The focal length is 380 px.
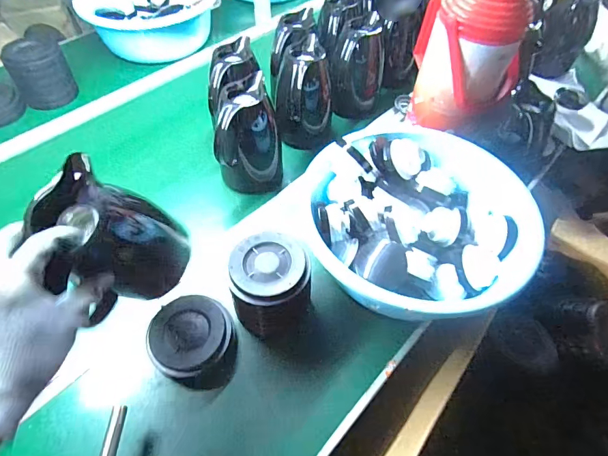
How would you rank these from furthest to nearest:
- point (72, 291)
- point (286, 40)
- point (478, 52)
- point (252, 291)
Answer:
point (286, 40) > point (478, 52) > point (252, 291) > point (72, 291)

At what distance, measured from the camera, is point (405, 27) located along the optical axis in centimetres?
94.3

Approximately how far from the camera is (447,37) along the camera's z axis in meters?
0.667

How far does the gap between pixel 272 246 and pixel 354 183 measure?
204 millimetres

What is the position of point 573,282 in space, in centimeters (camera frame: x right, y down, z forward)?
(52.8, 10.8, 75.2)

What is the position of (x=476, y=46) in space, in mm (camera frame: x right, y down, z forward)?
(297, -312, 660)

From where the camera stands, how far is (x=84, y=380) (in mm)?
552

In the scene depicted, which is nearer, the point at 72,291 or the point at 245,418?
the point at 72,291

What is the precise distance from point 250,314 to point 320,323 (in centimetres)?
11.2

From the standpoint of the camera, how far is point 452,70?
684mm

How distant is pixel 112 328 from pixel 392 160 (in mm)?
518

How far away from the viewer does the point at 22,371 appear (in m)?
0.292

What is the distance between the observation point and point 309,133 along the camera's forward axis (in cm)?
85.8

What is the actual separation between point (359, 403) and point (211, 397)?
0.216 metres

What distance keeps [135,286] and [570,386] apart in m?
0.815

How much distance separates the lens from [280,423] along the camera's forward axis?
0.549 meters

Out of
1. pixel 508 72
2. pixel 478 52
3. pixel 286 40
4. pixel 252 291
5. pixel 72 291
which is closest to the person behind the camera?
pixel 72 291

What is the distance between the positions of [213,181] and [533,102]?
2.106ft

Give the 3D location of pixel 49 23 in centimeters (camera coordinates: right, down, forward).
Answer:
(-144.4, -115.9, 217.9)

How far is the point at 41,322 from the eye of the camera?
1.026 feet

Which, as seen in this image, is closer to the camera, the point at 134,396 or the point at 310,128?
the point at 134,396

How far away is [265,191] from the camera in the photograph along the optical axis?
0.806 m
